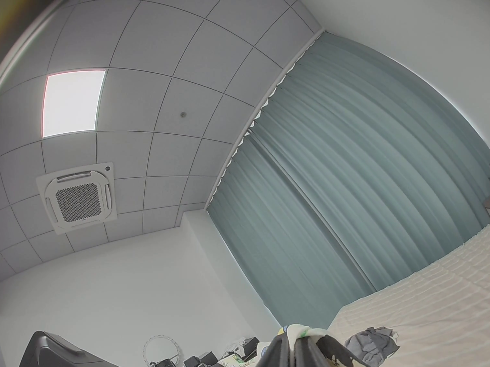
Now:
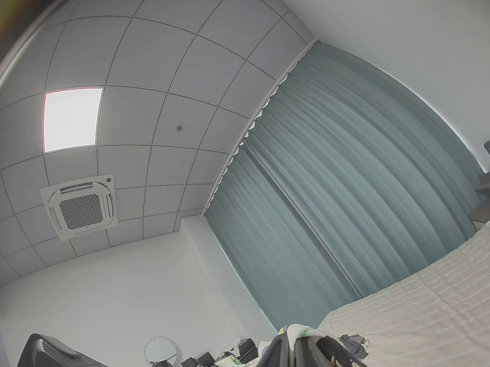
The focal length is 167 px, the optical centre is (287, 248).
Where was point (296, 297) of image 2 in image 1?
[304, 293]
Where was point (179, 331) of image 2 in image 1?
[180, 330]
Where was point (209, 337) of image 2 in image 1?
[212, 337]
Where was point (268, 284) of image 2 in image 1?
[274, 279]
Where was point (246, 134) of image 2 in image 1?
[252, 124]
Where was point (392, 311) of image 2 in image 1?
[417, 301]
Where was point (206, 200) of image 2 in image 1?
[209, 194]
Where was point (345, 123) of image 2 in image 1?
[357, 110]
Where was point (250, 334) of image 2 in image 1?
[255, 332]
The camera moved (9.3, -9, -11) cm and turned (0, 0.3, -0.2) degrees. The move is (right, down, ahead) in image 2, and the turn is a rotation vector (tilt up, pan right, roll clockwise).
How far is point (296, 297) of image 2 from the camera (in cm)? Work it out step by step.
Same point in image 1: (304, 293)
Lens distortion: small
Without the rotation = (304, 293) rotated by (0, -0.3, 0.2) degrees = (303, 293)
Shift in x = 303 - 296 = 7 px, too small to triangulate
Depth ~ 223.8 cm
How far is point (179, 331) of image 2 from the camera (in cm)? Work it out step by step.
Same point in image 1: (180, 330)
Lens distortion: too large to triangulate
Depth ~ 207.2 cm
